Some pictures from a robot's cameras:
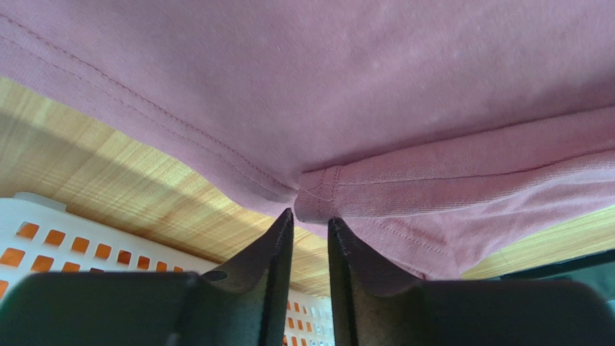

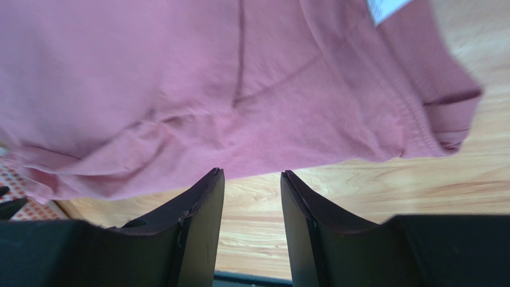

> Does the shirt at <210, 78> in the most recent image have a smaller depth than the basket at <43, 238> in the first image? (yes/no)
No
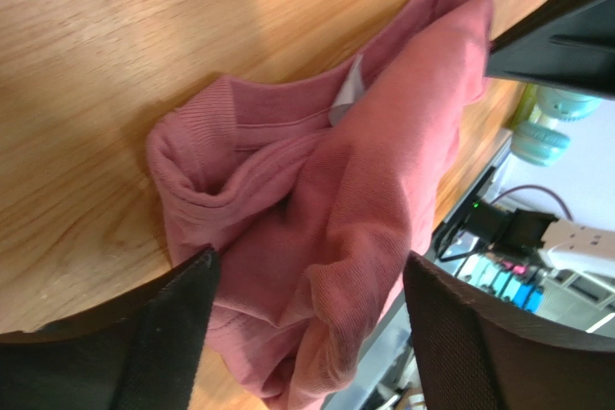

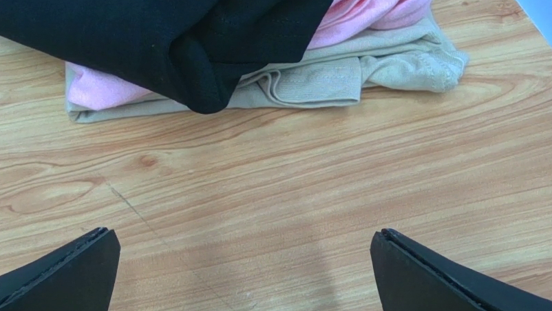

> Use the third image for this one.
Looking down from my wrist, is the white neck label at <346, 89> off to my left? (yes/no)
No
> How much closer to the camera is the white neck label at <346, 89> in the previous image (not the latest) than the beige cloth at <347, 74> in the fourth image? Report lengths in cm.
8.1 cm
